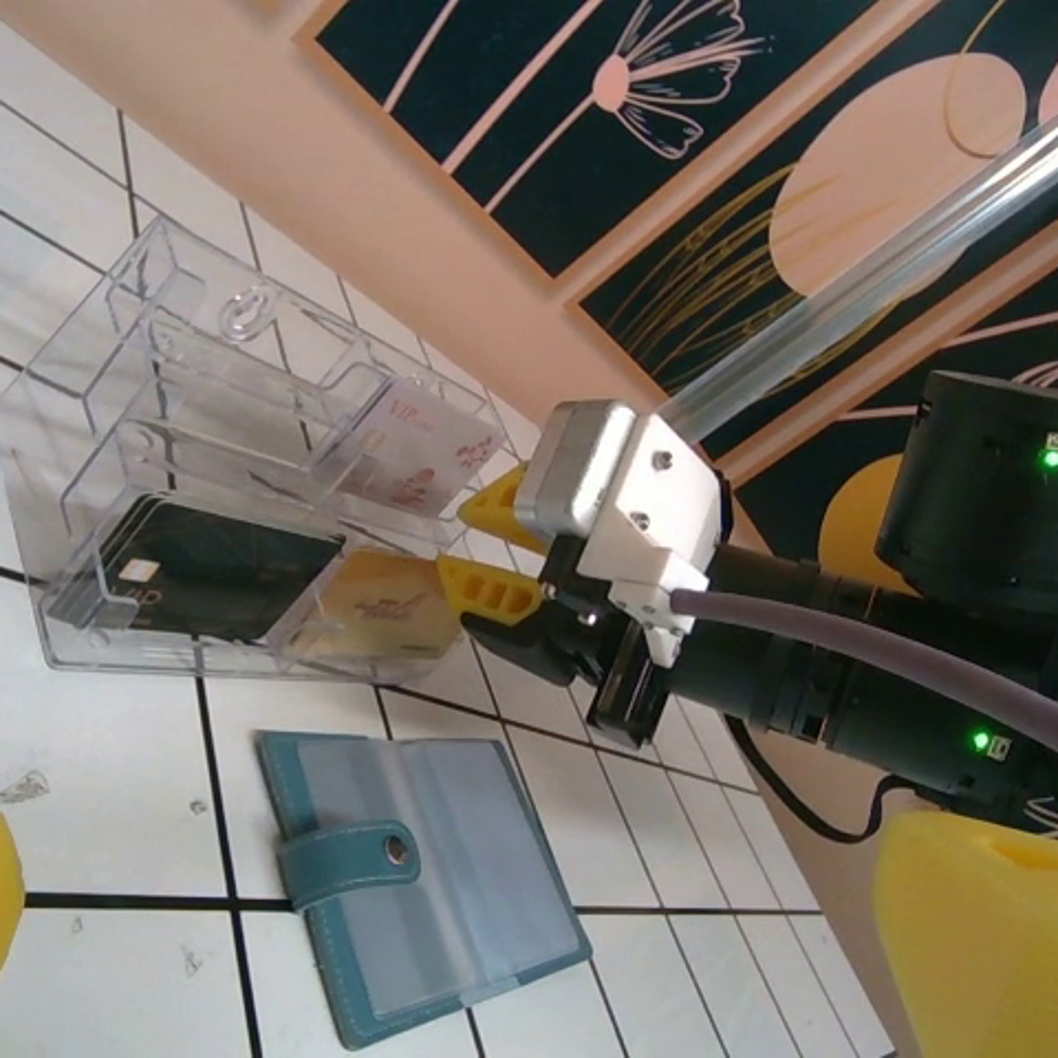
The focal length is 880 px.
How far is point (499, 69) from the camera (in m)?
0.632
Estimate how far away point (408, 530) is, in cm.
38.9
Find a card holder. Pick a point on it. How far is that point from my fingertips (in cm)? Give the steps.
Where the fingertips would meet: at (447, 851), depth ≈ 9.4 cm
Card holder: at (386, 847), depth ≈ 28.2 cm
Forward = object depth - fingertip depth = 28.2 - 9.4 = 18.8 cm
Right of the fingertips ≈ -1.7 cm
Down from the fingertips ≈ 6.7 cm
Straight-line distance = sqrt(forward^2 + right^2 + down^2) = sqrt(18.8^2 + (-1.7)^2 + 6.7^2) = 20.0 cm
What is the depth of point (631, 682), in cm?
28.0
